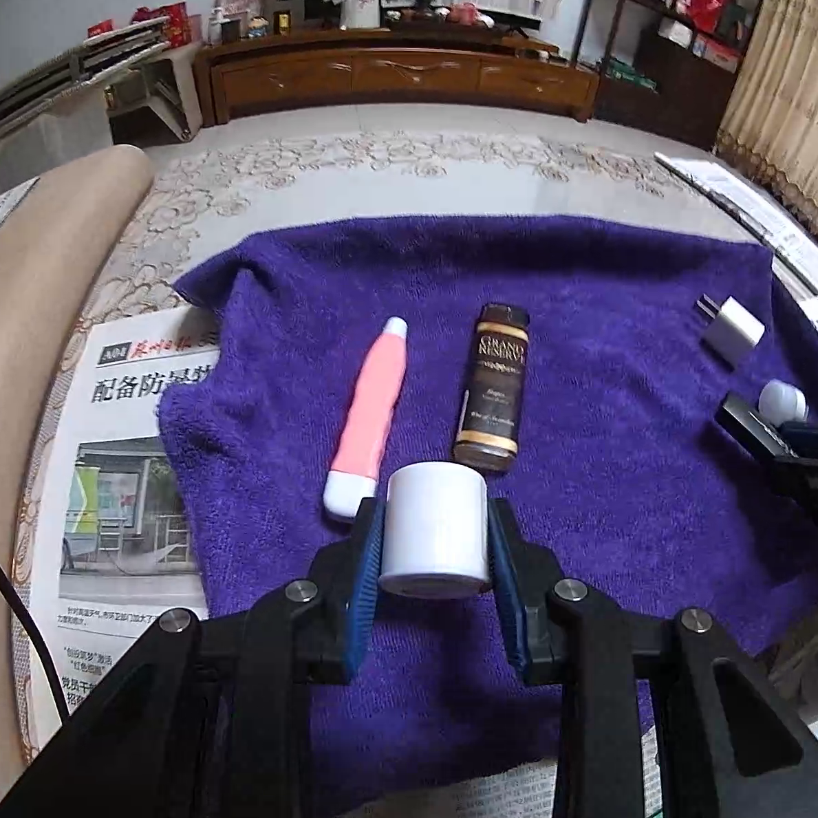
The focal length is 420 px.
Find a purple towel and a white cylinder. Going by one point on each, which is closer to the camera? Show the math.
Purple towel: at (647, 504), depth ≈ 14.9 cm
White cylinder: at (433, 535), depth ≈ 9.8 cm
Depths: 9.8 < 14.9
Closer: white cylinder
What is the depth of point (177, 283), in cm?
15.6
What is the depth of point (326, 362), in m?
0.171
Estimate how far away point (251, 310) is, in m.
0.150
